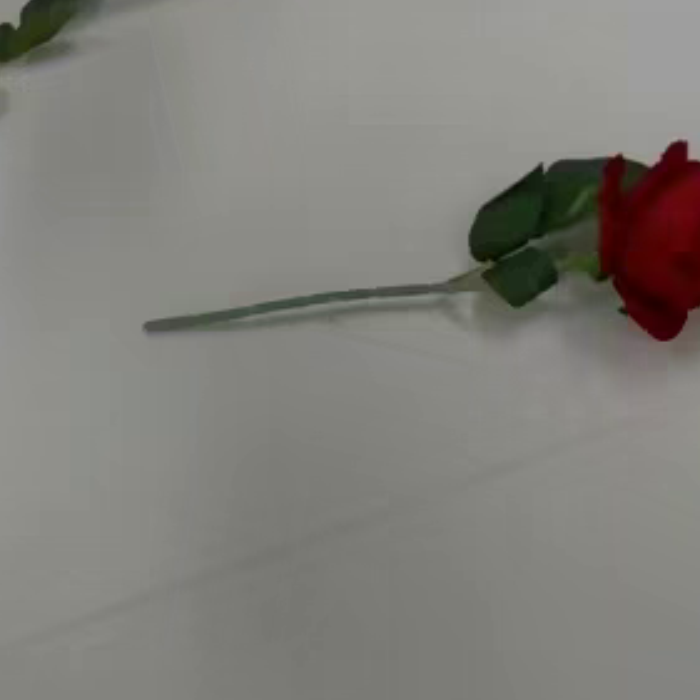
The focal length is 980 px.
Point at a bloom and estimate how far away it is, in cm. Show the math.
Pixel: (678, 235)
Edge pixels: (657, 164), (687, 316)
Apparent size = √((687 - 657)² + (316 - 164)²) = 155 px
Physical size ≈ 6.9 cm
Distance = focal length · physical size / apparent size = 980 · 6.9 / 155 = 43.6 cm
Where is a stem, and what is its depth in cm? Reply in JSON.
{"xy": [472, 277], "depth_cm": 49.9}
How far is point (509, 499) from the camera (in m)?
0.432
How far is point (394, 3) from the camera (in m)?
0.636
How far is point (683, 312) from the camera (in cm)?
44.6
